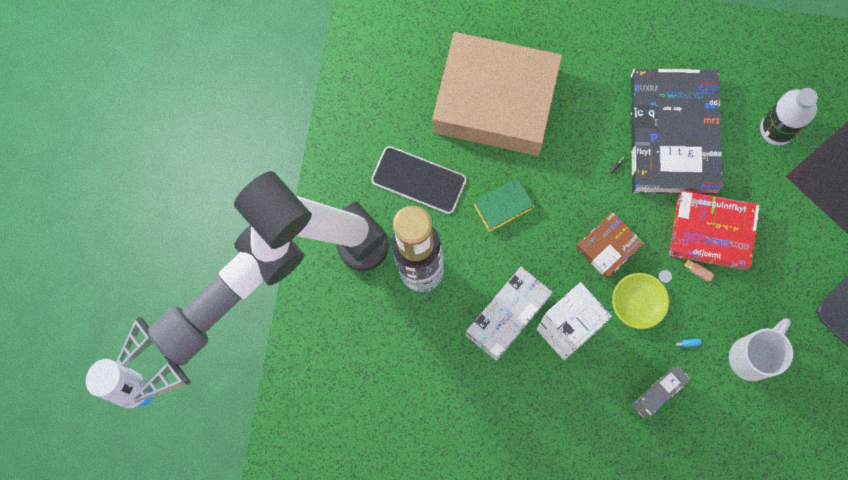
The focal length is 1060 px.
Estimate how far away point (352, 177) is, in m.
1.838
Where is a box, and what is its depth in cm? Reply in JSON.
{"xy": [572, 321], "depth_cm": 158.7}
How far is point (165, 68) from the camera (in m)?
2.532
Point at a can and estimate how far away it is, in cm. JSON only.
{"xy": [413, 233], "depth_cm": 145.1}
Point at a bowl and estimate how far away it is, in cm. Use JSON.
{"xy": [640, 300], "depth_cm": 177.5}
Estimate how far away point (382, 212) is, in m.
1.823
